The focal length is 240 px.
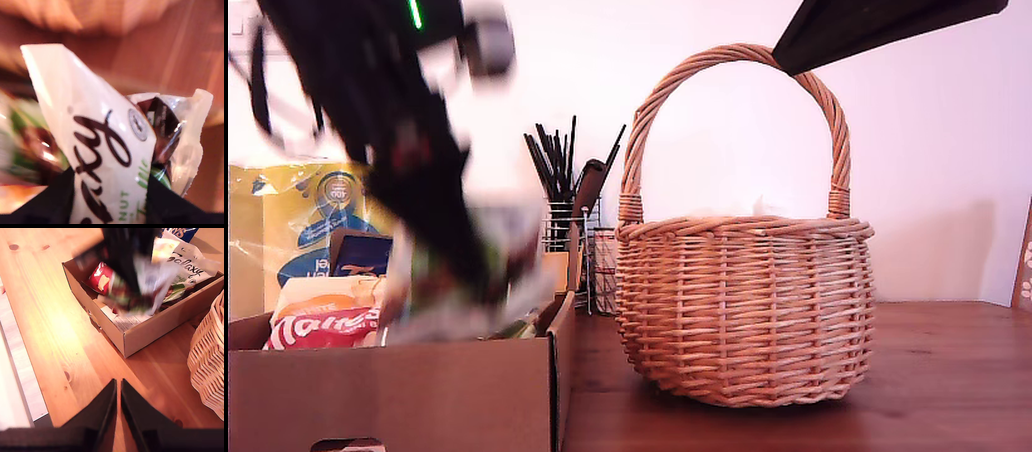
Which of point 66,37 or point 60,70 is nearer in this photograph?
point 60,70

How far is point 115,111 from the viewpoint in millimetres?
87

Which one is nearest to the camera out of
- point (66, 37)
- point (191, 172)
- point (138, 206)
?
point (138, 206)

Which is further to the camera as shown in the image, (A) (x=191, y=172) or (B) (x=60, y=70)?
(A) (x=191, y=172)

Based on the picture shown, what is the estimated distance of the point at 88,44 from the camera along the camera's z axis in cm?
21.5

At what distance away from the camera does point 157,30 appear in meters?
0.221

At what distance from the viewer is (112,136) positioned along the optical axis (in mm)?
84

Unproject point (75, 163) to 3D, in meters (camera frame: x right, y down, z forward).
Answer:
(-0.013, 0.019, 0.087)

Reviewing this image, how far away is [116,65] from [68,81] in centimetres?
13.5

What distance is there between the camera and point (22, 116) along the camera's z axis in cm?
16.3

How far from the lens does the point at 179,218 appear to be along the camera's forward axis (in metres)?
0.066

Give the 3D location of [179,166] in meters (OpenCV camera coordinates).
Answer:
(0.036, 0.029, 0.135)

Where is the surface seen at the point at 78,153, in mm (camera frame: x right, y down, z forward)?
(-12, 14, 85)

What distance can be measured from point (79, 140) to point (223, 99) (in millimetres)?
176

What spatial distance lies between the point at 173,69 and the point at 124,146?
15.2cm

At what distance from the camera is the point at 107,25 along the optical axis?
0.189 m

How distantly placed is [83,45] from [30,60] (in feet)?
0.425

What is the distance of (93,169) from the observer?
83 millimetres

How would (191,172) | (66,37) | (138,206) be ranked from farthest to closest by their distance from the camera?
(66,37)
(191,172)
(138,206)

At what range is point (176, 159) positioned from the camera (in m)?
0.134

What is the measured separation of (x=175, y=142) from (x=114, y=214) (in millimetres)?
62

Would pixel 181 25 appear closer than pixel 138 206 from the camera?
No

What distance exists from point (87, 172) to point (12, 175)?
0.097m
